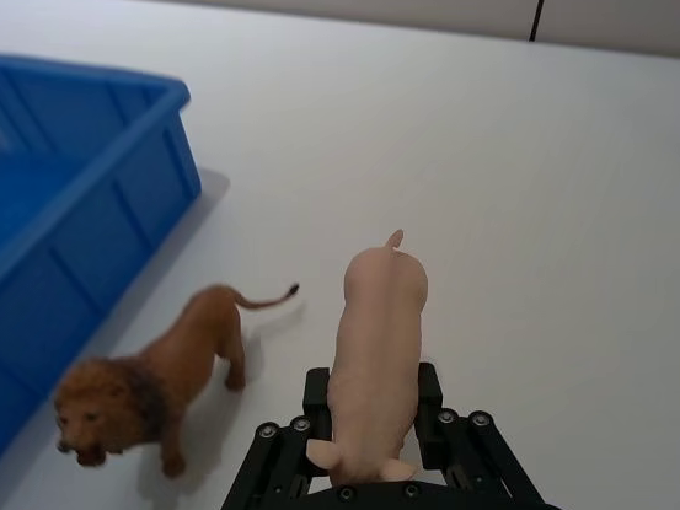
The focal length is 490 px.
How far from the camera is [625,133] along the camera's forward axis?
33.5 centimetres

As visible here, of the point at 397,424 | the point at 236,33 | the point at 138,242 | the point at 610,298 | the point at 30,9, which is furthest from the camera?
the point at 30,9

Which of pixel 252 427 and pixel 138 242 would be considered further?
pixel 138 242

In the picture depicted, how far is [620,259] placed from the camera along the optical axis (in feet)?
0.854

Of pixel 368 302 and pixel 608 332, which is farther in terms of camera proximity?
pixel 608 332

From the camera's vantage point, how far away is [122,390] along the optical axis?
0.156 metres

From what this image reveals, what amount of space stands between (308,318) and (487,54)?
31.2 centimetres

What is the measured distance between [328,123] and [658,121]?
24.1cm

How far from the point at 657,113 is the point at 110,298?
388mm

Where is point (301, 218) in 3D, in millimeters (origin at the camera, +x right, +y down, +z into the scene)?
(-23, -22, 297)

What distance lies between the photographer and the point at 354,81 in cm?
40.3

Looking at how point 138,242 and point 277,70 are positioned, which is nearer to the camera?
point 138,242

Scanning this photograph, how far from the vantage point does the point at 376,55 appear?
1.414 ft

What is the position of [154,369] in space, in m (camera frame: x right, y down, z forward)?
(-0.065, 0.040, 0.171)

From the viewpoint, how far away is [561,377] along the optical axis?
217mm

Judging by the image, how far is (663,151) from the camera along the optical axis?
319mm

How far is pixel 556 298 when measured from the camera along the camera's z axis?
0.247 m

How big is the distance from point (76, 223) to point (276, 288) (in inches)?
3.90

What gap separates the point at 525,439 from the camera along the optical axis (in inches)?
7.89

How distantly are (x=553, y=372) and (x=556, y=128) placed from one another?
0.657 feet

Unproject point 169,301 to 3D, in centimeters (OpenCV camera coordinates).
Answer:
(-9.1, 2.5, 26.0)

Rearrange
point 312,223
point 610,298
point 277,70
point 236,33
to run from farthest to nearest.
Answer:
point 236,33
point 277,70
point 312,223
point 610,298

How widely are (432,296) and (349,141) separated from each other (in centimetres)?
14.5
